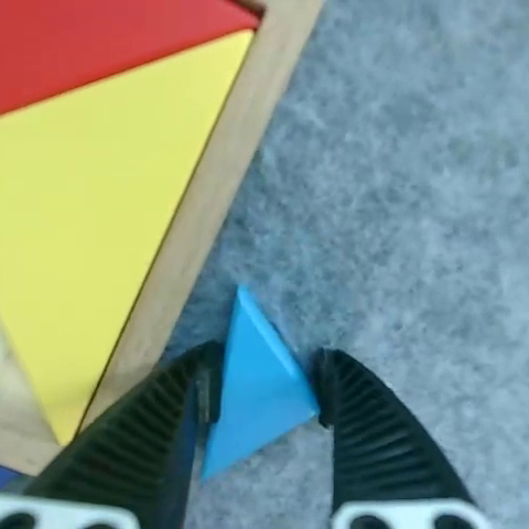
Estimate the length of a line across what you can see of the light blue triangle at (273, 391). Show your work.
Physical size ≈ 2.1 cm
Endpoints: (223, 382), (315, 400)
Size in the image = √((315 - 223)² + (400 - 382)²) = 94 px
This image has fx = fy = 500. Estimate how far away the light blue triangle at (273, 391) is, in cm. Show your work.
Depth = focal length × physical size / size in the image = 500 × 2.1 / 94 = 11.2 cm
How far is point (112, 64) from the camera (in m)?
0.10
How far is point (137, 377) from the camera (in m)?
0.11
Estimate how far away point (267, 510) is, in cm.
13.0
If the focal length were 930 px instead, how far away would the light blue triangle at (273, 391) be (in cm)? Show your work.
Depth = focal length × physical size / size in the image = 930 × 2.1 / 94 = 20.8 cm
